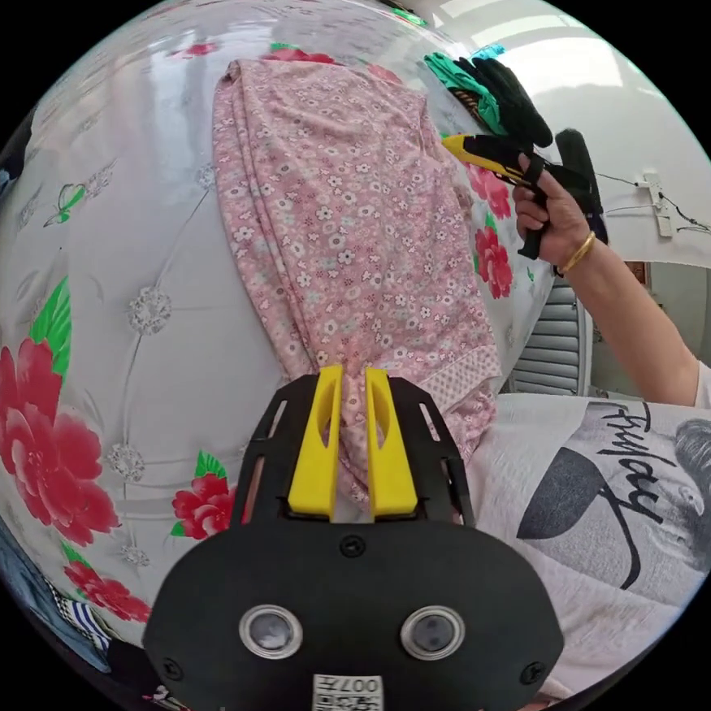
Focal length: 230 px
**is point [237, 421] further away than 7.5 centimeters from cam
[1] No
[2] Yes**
2

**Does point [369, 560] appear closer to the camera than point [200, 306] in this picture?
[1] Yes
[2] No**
1

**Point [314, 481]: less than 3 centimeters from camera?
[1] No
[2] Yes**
1

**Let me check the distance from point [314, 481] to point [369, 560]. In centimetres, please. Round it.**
3 centimeters.

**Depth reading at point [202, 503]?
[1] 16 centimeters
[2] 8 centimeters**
1

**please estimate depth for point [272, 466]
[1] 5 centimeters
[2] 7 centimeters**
2

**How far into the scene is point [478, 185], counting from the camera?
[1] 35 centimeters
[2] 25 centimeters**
1

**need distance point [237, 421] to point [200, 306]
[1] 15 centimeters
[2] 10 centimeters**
2

